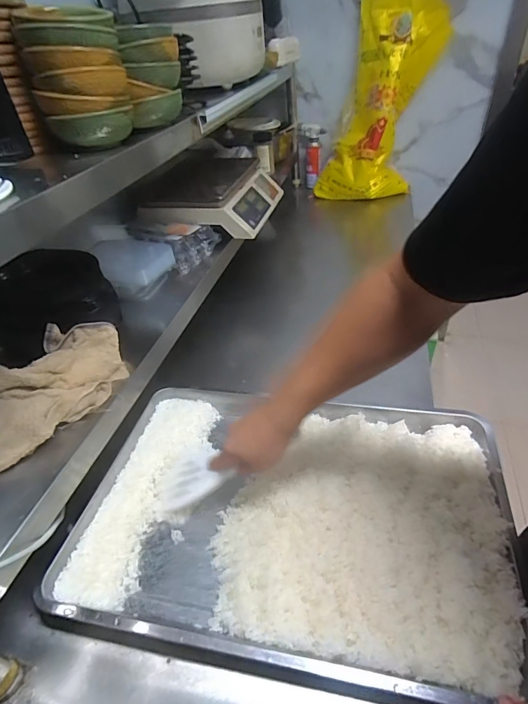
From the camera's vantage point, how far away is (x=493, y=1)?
1284mm

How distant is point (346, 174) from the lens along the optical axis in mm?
1452

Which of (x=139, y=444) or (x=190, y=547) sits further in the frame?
(x=139, y=444)

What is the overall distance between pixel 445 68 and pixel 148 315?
1.376m

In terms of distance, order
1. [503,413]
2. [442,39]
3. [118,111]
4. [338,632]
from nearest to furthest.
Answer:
1. [338,632]
2. [118,111]
3. [442,39]
4. [503,413]

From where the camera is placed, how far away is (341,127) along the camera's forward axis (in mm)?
1494

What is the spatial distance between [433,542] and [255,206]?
0.879 metres

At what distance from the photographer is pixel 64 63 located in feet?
1.744

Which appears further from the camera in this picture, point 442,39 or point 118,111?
point 442,39

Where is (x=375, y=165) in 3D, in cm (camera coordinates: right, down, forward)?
(40.8, -67.5, 145.5)

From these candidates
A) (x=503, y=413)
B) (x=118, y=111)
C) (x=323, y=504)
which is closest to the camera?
(x=323, y=504)

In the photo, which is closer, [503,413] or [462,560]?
[462,560]

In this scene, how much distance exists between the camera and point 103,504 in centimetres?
59.3

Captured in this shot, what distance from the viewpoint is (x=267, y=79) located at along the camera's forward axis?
113.1 centimetres

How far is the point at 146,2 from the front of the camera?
86.0 cm

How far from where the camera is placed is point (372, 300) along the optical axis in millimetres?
412

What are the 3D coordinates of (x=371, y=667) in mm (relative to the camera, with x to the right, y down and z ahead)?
(111, 325, 395)

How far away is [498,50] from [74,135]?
150.9 centimetres

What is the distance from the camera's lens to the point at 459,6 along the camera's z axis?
4.238ft

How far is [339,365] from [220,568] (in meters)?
0.315

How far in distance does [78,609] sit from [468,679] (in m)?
0.430

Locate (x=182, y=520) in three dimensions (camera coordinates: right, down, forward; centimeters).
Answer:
(-12.1, 25.2, 59.0)

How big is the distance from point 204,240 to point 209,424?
42.9 centimetres
